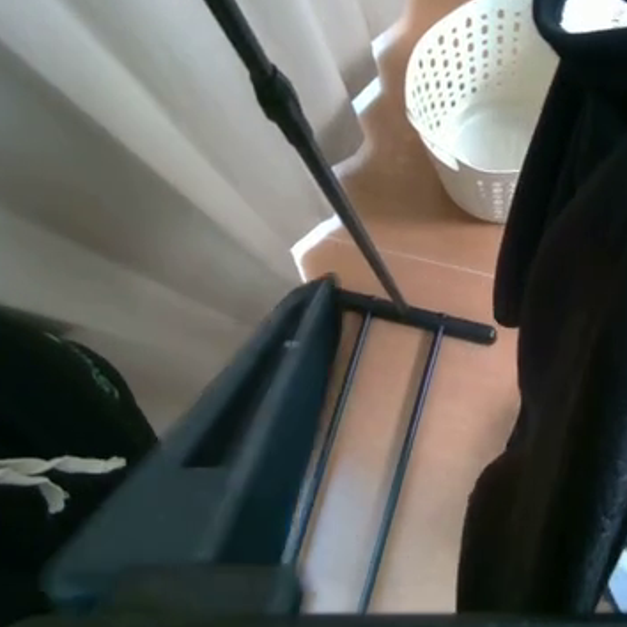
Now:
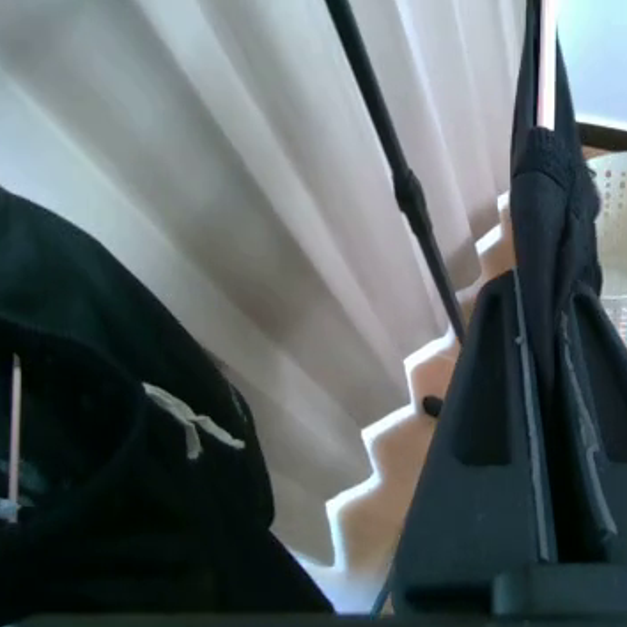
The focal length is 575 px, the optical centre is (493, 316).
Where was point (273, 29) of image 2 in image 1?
out of view
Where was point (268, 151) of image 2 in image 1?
[52, 31]
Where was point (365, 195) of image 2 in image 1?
[209, 71]
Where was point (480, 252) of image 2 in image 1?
[359, 111]
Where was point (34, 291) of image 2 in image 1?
out of view
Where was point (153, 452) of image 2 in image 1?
out of view
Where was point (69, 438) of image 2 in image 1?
out of view
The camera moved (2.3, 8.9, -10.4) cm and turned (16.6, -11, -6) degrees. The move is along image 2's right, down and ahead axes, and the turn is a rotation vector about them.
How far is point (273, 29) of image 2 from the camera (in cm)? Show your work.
Same point in image 1: out of view, so can't triangulate
Estimated depth ≈ 67.5 cm
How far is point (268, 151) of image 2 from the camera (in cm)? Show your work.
Same point in image 1: (52, 31)
Lens distortion: too large to triangulate
Estimated depth ≈ 75.7 cm
